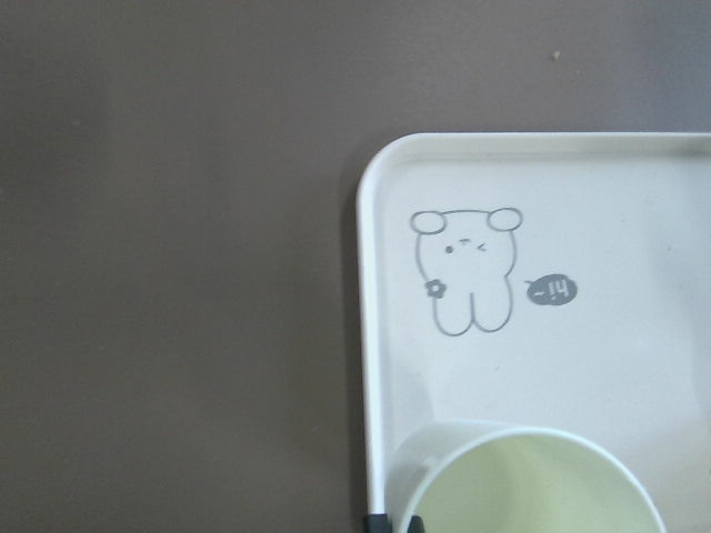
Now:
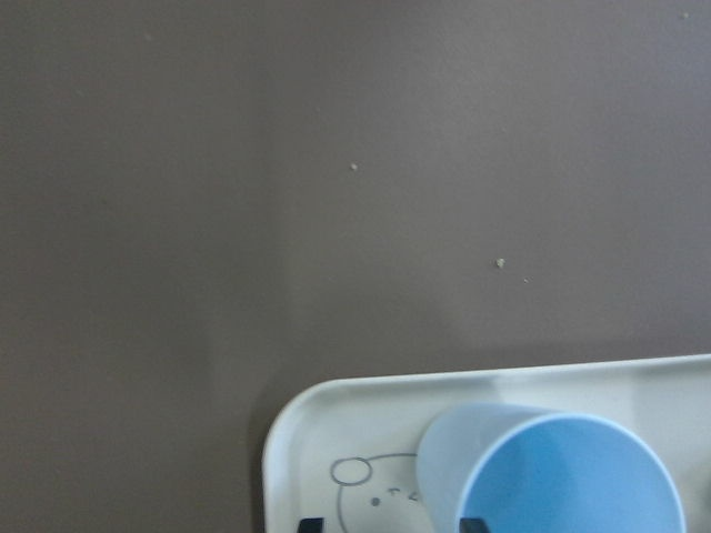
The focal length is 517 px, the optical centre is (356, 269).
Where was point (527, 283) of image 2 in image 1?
[577, 73]
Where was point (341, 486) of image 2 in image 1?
[420, 235]
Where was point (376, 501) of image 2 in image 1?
[449, 249]
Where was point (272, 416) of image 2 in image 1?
[362, 168]
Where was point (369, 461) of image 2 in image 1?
[444, 214]
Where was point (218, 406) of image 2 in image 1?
[313, 159]
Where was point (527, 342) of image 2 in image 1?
[578, 124]
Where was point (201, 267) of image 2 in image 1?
[296, 37]
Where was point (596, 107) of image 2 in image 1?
out of view
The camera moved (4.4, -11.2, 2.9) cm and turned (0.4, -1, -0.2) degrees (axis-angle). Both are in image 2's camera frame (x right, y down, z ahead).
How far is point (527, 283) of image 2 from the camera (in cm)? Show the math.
Same point in image 1: (577, 73)
Lens distortion: small
With the camera's turn undone = (577, 73) rotated by (-0.4, 1, 0.2) degrees = (588, 76)
Shift in y = 76 - 283 = -207 px
Pixels from centre = 76 - 269 = -193 px
Depth = (focal length · move down - pixels from centre · move ahead) / shift = (517 · (-11.2) - (-193) · 2.9) / (-207) = (-5790.4 - (-559.7)) / (-207) = -5230.7 / (-207) = 25.3 cm
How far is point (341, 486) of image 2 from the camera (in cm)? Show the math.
Same point in image 1: (420, 235)
Lens distortion: small
With the camera's turn undone = (420, 235) rotated by (-0.4, 1, 0.2) degrees = (429, 239)
Shift in y = 239 - 486 = -247 px
Pixels from centre = 239 - 269 = -30 px
Depth = (focal length · move down - pixels from centre · move ahead) / shift = (517 · (-11.2) - (-30) · 2.9) / (-247) = (-5790.4 - (-87)) / (-247) = -5703.4 / (-247) = 23.1 cm
